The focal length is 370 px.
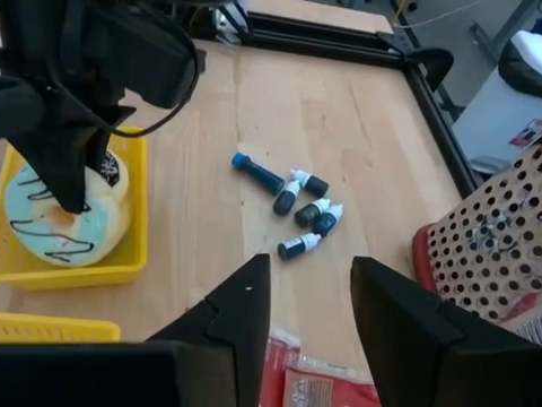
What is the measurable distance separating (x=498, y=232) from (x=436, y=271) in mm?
86

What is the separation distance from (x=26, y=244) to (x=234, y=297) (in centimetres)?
25.6

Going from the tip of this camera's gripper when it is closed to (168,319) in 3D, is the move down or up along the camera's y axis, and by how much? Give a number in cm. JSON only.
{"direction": "down", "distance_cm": 7.9}

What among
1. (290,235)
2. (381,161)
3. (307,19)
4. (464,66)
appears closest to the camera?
(290,235)

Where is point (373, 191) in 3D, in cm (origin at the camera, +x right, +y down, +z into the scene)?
(12.5, -1.4, 44.4)

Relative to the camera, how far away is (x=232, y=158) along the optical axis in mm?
422

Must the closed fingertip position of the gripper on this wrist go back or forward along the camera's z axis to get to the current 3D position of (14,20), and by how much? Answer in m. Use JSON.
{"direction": "forward", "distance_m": 0.074}

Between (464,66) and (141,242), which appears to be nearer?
(141,242)

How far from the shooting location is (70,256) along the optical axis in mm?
267

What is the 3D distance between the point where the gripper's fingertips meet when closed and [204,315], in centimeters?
4.8

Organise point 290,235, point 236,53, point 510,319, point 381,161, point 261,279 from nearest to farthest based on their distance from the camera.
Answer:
point 261,279
point 510,319
point 290,235
point 381,161
point 236,53

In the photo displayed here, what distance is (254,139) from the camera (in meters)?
0.449

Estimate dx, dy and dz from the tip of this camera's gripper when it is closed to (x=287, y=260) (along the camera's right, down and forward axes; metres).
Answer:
(0.005, 0.038, 0.256)

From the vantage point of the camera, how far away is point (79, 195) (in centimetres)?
24.8

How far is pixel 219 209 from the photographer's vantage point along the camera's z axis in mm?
380

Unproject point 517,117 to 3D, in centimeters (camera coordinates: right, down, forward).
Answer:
(102.7, -35.9, 149.4)

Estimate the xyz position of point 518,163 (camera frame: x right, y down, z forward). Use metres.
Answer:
(0.194, -0.031, 0.281)

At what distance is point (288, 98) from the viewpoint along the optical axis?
19.99 inches

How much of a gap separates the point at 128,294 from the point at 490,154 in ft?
5.860

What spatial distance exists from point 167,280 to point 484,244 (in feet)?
0.897

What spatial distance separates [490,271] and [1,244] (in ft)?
1.298

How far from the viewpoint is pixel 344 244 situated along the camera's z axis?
1.281 ft

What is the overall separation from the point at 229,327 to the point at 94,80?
8.08 inches

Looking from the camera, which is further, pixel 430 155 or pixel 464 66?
pixel 464 66

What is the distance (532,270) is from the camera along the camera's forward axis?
0.851 ft

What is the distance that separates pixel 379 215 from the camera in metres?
0.425

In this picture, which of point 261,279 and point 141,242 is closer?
point 261,279
